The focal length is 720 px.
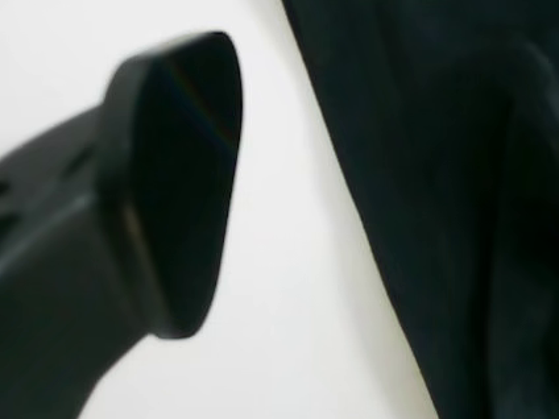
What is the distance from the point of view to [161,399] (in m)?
0.237

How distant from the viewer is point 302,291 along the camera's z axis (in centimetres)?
22.0

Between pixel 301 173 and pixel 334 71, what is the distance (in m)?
0.031

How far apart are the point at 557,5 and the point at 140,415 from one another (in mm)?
174

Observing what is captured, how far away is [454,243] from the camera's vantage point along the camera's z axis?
8.18 inches

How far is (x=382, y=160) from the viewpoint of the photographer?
20.4 centimetres

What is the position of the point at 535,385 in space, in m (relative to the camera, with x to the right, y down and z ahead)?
(0.079, 0.055, 0.217)

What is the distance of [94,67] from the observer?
210 millimetres

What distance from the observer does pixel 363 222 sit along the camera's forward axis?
0.689 ft

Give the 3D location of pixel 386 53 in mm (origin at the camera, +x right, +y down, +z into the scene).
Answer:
(30, -43, 194)

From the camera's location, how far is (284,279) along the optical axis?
22.0cm

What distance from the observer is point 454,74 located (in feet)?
0.632

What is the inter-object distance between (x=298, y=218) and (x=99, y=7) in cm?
8.0

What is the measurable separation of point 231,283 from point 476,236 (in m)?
0.074

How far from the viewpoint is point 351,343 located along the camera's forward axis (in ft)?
0.729

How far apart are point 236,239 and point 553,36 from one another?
108 millimetres

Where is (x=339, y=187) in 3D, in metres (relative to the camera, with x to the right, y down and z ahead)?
(0.018, -0.006, 0.209)
